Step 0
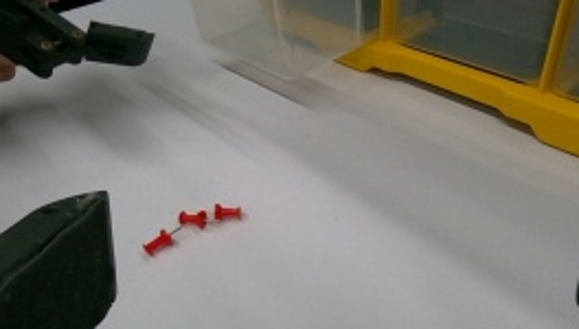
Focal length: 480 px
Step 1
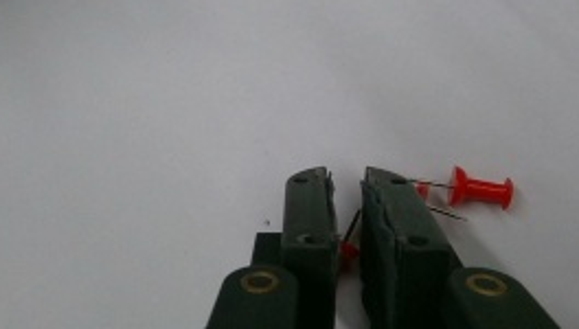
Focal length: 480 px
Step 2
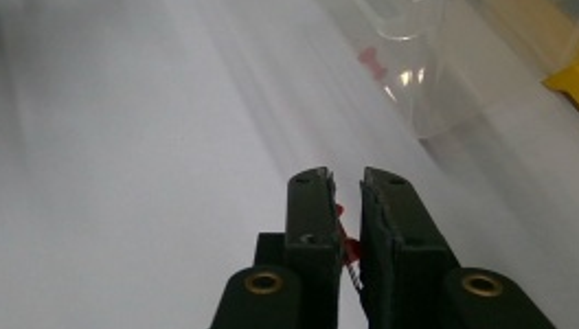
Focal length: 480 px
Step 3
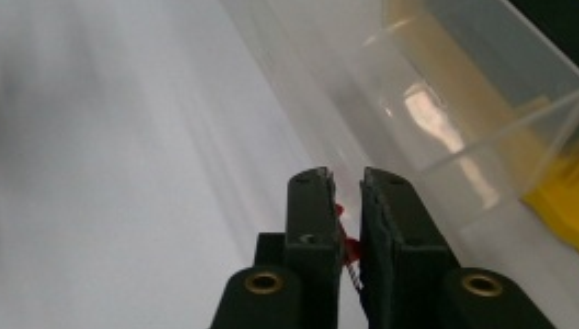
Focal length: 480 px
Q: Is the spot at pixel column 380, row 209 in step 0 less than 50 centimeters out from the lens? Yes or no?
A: Yes
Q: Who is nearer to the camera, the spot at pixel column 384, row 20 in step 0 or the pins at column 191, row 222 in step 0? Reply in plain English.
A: The pins at column 191, row 222 in step 0, by the look of it.
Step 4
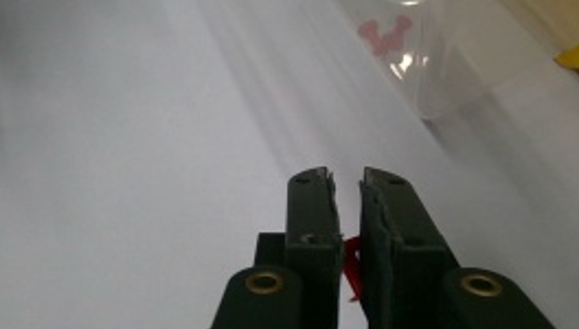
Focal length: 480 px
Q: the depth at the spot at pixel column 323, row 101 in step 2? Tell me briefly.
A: Somewhere near 23.5 centimeters.
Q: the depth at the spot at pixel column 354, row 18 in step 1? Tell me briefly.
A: Around 13.9 centimeters.
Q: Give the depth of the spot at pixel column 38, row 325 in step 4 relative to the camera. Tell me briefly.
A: Depth: 19.0 centimeters.
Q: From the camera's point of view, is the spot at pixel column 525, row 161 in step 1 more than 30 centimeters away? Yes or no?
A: No
